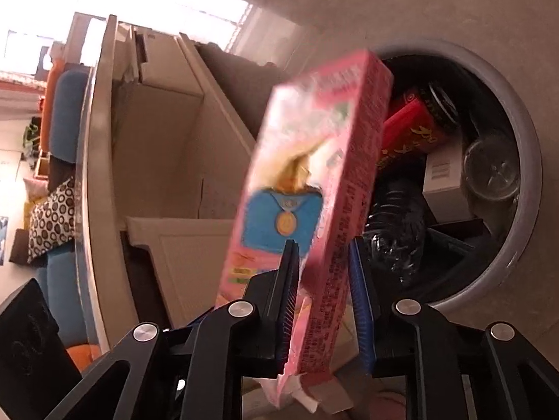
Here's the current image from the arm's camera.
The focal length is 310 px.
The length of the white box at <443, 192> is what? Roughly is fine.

7 centimetres

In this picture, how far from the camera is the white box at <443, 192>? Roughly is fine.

27 centimetres

